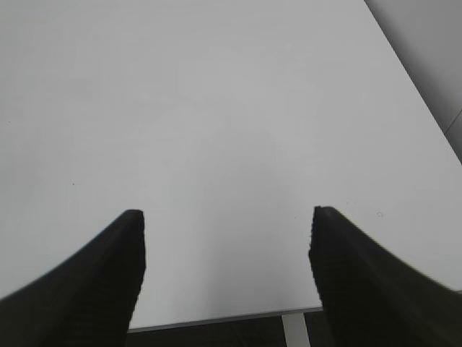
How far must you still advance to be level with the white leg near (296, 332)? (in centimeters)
12.5 cm
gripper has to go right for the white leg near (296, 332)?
yes
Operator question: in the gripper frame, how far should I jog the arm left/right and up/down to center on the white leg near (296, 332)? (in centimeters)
right: 6.1 cm and down: 19.8 cm
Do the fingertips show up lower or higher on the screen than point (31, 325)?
higher
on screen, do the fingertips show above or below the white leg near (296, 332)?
above
